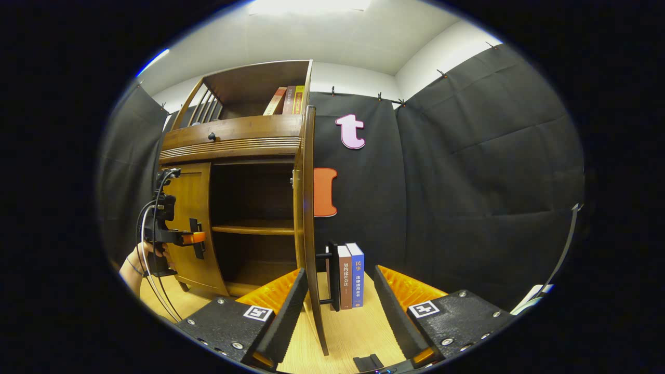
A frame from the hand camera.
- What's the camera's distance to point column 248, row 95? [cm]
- approximately 74.2 cm
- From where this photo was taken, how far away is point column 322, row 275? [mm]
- approximately 778 mm
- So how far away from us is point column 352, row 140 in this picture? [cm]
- approximately 104.3 cm
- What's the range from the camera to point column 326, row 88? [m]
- approximately 1.100 m
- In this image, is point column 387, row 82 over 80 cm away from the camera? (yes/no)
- yes
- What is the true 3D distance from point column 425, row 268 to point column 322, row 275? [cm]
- approximately 60.5 cm
